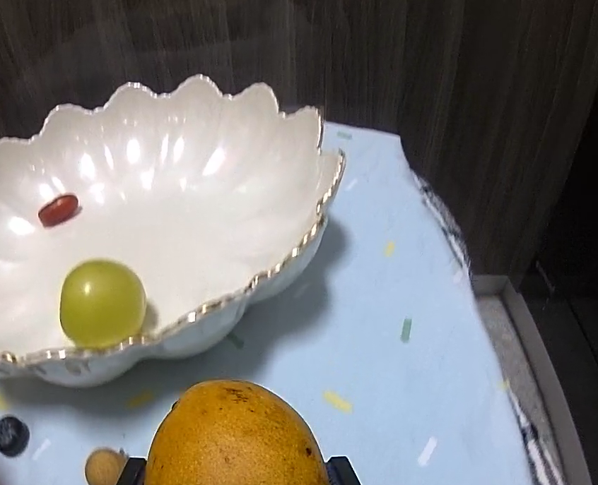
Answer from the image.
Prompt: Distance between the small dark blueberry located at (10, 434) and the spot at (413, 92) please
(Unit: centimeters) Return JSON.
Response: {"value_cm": 59.3}

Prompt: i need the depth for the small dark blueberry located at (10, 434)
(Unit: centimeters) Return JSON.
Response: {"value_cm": 16.9}

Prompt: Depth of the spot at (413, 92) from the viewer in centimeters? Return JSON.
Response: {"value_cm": 57.3}

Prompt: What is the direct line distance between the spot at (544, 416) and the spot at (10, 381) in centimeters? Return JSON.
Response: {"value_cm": 84.6}

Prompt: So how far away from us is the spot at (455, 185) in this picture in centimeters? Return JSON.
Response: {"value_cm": 68.2}

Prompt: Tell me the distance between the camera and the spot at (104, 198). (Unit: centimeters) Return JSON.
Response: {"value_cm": 32.6}

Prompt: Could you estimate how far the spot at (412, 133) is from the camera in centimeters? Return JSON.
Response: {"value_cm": 61.7}

